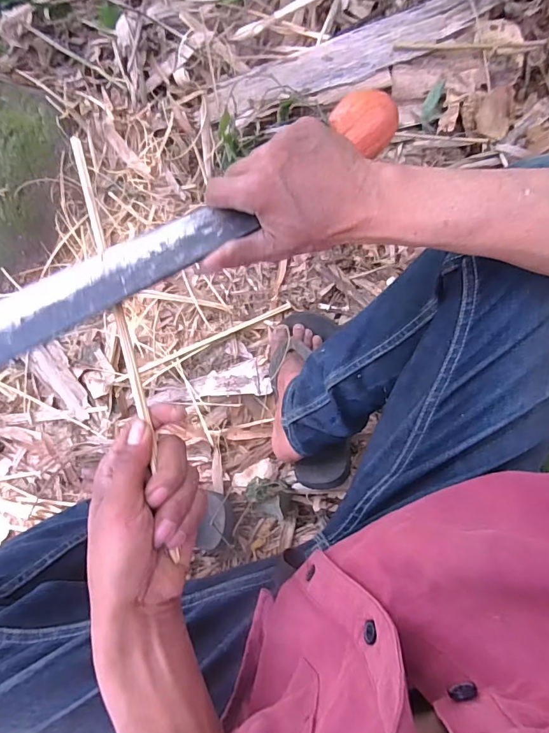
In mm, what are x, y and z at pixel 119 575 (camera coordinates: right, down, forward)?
(-89, 119, 246)

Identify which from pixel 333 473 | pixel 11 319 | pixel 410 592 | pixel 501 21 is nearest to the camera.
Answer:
pixel 410 592

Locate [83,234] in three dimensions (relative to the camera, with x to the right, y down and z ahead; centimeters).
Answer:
(-33.1, -22.9, 74.4)

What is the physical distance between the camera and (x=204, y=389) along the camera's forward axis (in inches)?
26.10

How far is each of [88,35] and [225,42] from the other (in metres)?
0.27

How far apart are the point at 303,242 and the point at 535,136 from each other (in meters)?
0.58

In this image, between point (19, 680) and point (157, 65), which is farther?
point (157, 65)

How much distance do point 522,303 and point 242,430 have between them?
43.3 centimetres

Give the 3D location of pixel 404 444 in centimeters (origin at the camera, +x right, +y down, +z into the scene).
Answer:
(11.7, 7.1, 39.9)

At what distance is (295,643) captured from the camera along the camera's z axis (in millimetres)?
296

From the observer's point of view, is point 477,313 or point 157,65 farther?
point 157,65

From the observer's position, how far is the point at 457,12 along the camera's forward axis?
0.67 meters

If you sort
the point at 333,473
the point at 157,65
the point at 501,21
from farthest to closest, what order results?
the point at 157,65 → the point at 501,21 → the point at 333,473

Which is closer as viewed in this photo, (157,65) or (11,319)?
(11,319)

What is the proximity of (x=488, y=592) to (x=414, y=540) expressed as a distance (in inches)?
1.73

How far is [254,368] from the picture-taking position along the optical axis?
2.117 ft

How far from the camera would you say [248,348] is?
70.3cm

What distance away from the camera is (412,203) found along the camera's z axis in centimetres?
28.3

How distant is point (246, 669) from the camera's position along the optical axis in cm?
34.4

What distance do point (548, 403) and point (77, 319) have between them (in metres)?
0.36

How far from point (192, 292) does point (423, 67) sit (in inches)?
19.73

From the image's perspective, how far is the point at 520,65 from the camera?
0.68 metres

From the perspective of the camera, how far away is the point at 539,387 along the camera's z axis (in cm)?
34.2
